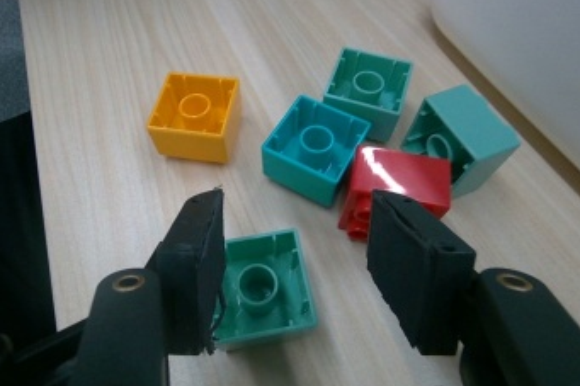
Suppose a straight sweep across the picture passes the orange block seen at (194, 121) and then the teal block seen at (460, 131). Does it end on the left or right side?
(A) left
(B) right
(B)
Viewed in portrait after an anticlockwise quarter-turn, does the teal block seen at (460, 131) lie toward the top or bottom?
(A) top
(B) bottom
(A)
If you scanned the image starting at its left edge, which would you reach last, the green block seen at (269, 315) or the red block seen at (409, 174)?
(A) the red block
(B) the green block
(A)
